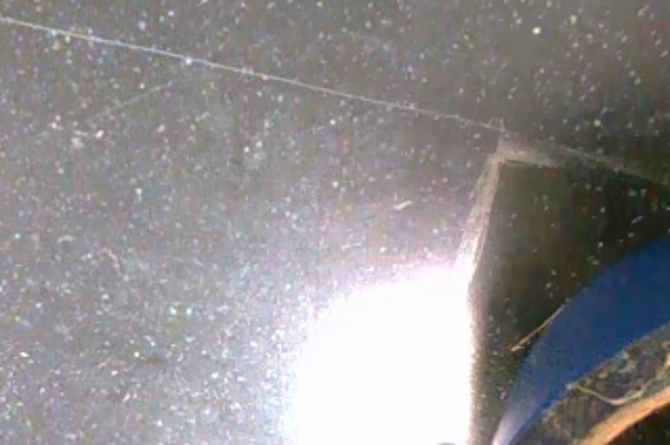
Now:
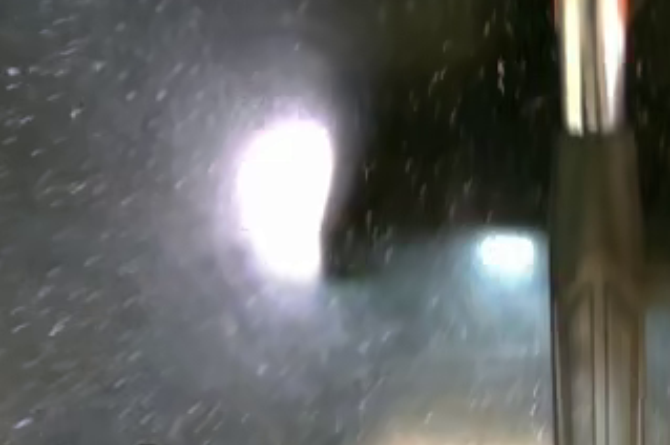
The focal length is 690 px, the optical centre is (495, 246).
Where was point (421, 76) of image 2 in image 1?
moved
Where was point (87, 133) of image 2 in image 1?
out of view
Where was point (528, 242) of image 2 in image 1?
out of view
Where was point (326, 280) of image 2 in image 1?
out of view
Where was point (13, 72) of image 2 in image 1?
out of view
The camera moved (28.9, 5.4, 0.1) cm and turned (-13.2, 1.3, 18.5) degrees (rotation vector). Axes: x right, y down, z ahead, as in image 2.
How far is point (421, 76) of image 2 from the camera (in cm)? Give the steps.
In image 1: it moved, so can't triangulate
Estimated depth ~ 11.2 cm
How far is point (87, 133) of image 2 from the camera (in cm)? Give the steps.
In image 1: out of view, so can't triangulate
Estimated depth ~ 12.0 cm
